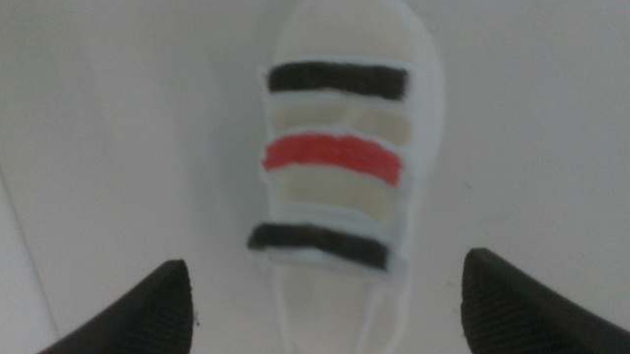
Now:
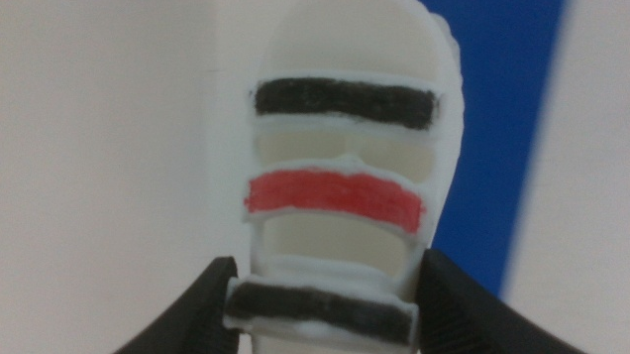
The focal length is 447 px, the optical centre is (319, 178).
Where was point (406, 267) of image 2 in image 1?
moved
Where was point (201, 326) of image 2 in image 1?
on the gripper
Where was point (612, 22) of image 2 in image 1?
out of view
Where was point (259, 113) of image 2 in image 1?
moved
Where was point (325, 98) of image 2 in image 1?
moved
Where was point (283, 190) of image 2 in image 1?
moved
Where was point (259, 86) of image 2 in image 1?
moved
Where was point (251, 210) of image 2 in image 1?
moved
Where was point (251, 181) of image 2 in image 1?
moved
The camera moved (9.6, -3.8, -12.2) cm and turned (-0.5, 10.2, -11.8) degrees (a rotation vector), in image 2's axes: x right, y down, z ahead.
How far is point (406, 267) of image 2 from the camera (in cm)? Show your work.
Same point in image 1: it moved, so can't triangulate
Depth by eye ≈ 10.5 cm
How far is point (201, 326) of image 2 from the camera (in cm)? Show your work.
Same point in image 1: it moves with the camera, so can't triangulate
Depth by eye ≈ 8.7 cm
